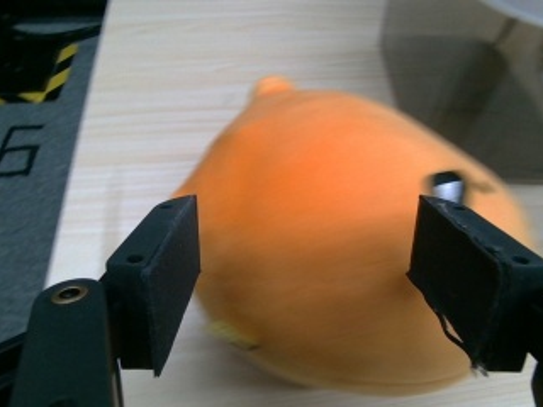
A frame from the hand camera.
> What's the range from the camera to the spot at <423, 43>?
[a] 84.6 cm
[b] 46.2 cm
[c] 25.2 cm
[c]
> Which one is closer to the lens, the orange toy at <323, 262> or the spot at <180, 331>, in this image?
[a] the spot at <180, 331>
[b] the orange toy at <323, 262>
[b]
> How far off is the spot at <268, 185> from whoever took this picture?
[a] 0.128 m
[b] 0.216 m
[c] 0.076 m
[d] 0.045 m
[a]
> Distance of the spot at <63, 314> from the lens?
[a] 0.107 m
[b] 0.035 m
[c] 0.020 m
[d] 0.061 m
[d]
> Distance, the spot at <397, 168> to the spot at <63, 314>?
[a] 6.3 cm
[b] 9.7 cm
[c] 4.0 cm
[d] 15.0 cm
[b]
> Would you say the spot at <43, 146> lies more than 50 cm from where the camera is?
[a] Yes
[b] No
[a]
